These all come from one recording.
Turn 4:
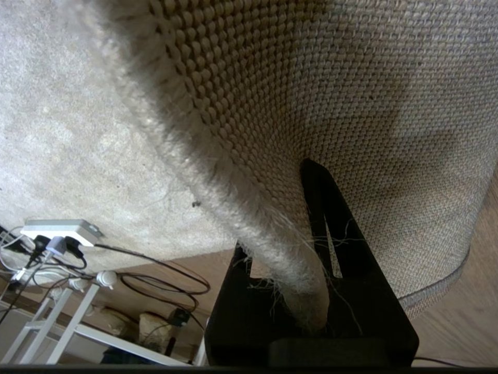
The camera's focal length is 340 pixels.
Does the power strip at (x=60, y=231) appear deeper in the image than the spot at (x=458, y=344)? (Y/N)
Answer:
Y
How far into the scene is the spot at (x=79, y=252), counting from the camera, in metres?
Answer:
~0.996 metres
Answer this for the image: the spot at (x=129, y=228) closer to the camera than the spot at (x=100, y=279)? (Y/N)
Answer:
Y
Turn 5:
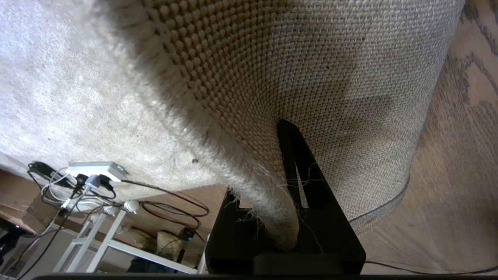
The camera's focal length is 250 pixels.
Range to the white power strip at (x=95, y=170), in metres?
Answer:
~0.965 metres
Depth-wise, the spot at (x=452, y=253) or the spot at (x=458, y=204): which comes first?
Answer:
the spot at (x=458, y=204)
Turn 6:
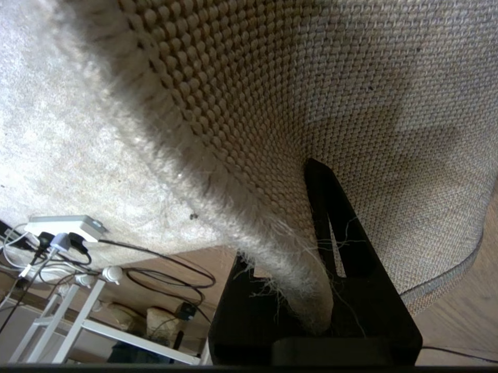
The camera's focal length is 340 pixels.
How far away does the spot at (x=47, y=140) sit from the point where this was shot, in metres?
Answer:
~0.665 metres
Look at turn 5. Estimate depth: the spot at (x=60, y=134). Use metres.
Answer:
~0.879 metres
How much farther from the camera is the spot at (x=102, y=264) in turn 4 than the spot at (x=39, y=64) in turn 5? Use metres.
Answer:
0.657 metres
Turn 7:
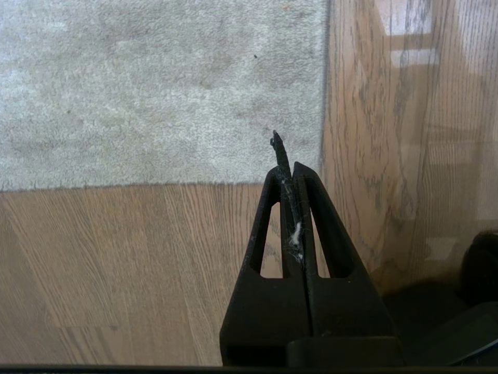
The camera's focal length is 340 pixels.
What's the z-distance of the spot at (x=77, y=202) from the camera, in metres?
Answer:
~0.523 metres
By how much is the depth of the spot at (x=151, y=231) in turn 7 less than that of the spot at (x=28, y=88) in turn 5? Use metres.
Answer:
0.127 metres
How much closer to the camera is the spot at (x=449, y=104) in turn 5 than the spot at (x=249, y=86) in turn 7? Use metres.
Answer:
0.137 metres
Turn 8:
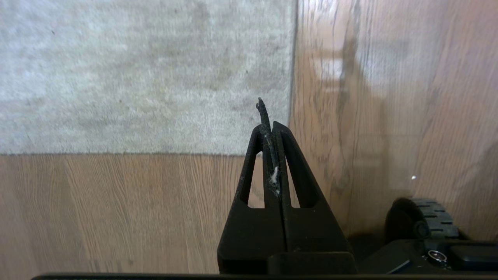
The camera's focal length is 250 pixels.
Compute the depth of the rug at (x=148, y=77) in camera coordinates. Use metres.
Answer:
~0.490 metres
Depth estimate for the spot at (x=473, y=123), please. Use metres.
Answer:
~0.516 metres
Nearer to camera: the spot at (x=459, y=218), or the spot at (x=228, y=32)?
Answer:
the spot at (x=228, y=32)
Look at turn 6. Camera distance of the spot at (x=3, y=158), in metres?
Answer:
~0.835 metres
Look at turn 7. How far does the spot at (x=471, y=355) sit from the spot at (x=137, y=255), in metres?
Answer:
~0.471 metres
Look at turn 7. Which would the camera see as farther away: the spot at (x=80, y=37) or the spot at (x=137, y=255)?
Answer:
the spot at (x=137, y=255)
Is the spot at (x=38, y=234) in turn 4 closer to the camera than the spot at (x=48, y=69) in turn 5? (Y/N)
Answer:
N
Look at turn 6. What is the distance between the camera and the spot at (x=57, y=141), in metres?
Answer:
~0.652 metres
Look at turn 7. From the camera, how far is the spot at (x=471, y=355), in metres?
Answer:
~0.319 metres
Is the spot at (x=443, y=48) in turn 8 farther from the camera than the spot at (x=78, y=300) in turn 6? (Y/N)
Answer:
N
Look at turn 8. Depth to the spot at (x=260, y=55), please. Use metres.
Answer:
~0.472 metres
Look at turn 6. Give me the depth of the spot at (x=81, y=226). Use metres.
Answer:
~0.950 metres
